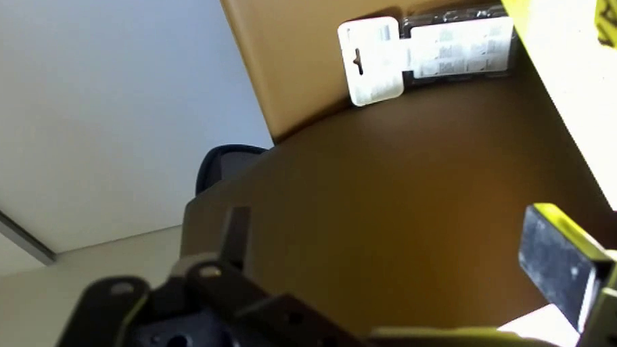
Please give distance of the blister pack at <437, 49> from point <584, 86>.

10.8 inches.

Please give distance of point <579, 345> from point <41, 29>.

80.3 inches.

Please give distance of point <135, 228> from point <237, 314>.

113.6 inches.

